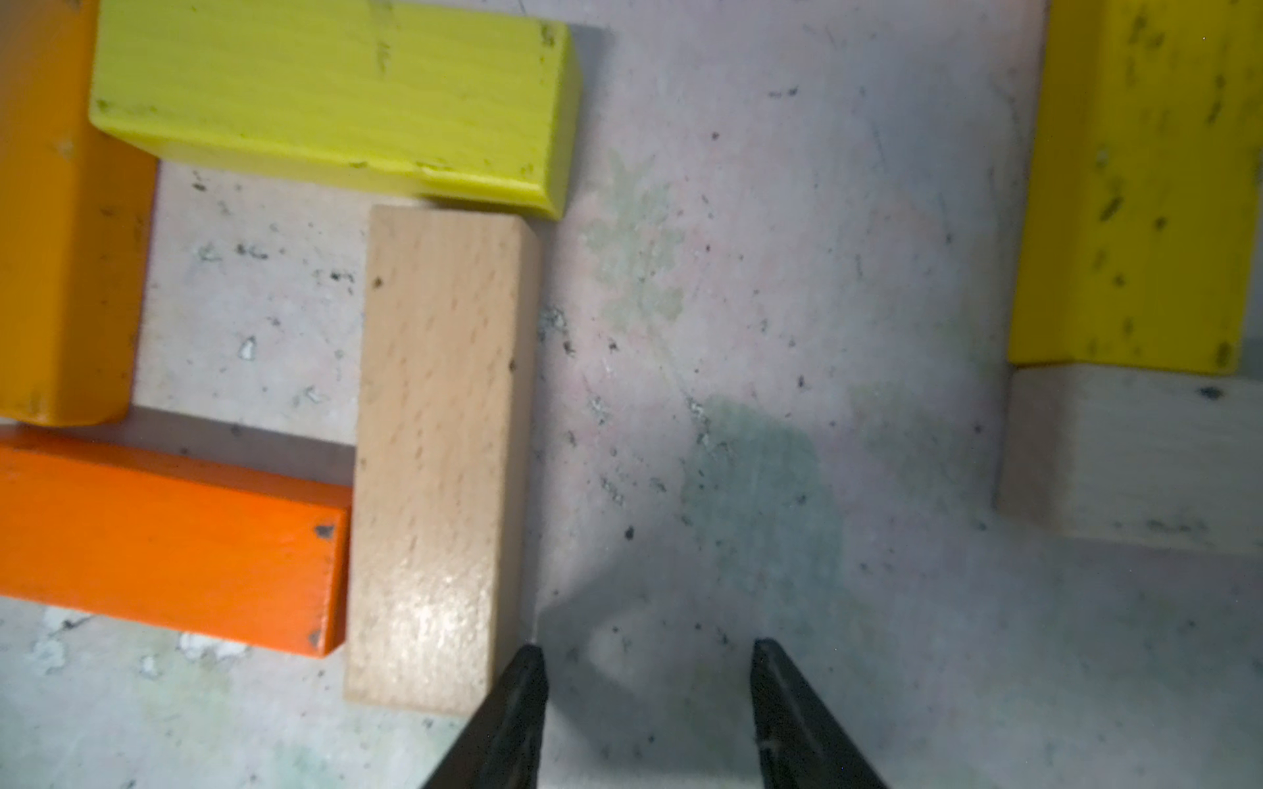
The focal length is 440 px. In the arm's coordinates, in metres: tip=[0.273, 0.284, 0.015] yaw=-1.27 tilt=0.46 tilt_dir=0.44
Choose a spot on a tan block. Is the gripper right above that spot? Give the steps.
Tan block: at (438, 444)
Where the gripper would land: (640, 657)
Offset right in the picture ≈ -0.039 m
Offset up in the picture ≈ 0.044 m
Picture right, in the arm's axes = (cos(yaw), sin(yaw)) = (cos(-1.27), sin(-1.27)) = (0.296, -0.955)
Picture up, in the arm's axes = (-sin(yaw), cos(yaw)) = (0.955, 0.296)
Move = offset right × picture right + offset up × picture up = -0.039 × (0.296, -0.955) + 0.044 × (0.955, 0.296) = (0.030, 0.050) m
New position = tip + move = (0.273, 0.284) + (0.030, 0.050) = (0.303, 0.334) m
Length of the move = √(0.030² + 0.050²) = 0.058 m
Lined up (within 0.02 m)? 0.058 ≥ 0.02, so no
